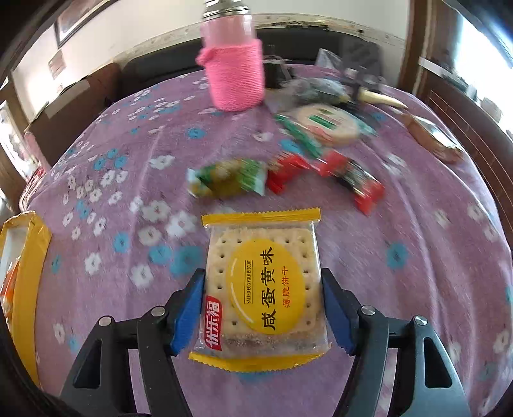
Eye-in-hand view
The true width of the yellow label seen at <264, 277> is 39 millimeters.
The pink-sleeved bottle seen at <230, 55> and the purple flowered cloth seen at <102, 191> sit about 233 millimeters from each other.
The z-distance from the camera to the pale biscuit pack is 92 millimeters.
